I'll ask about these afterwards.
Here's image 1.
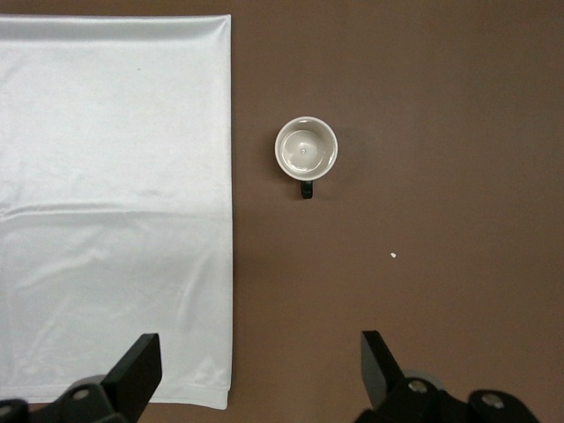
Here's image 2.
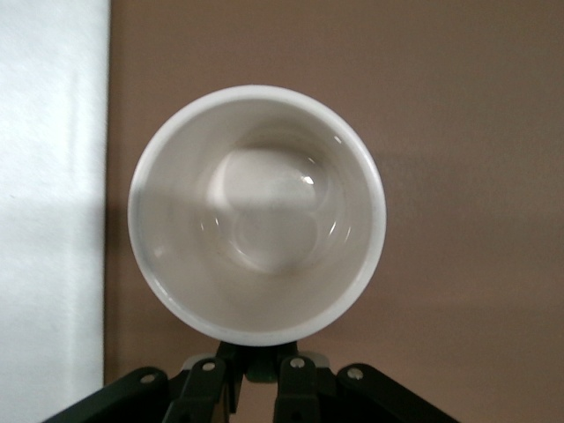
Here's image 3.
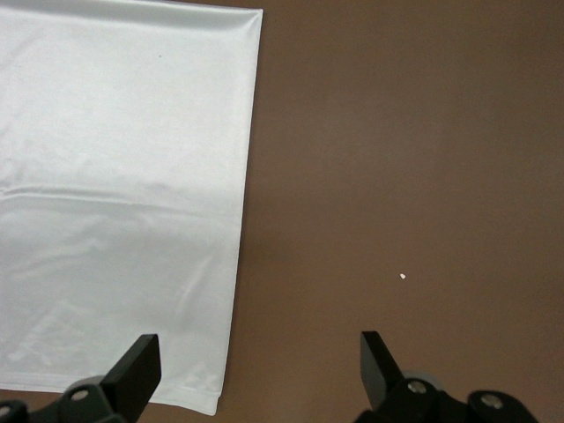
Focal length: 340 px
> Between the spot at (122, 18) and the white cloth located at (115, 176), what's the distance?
Around 254 mm, point to point.
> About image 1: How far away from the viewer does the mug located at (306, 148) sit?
589 mm or so.
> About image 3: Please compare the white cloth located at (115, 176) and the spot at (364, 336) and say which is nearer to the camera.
The spot at (364, 336), I think.
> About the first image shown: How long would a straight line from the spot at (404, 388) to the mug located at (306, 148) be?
511 mm
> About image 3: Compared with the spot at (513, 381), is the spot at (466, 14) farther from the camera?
No.
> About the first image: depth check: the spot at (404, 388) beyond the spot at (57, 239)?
No.
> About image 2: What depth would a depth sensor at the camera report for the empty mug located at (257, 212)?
Roughly 194 mm.
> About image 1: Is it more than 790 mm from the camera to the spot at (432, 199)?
No.
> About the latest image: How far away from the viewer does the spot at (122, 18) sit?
It's roughly 538 mm from the lens.
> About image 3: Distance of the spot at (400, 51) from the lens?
The depth is 543 mm.
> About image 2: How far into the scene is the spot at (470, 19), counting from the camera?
It's about 214 mm away.
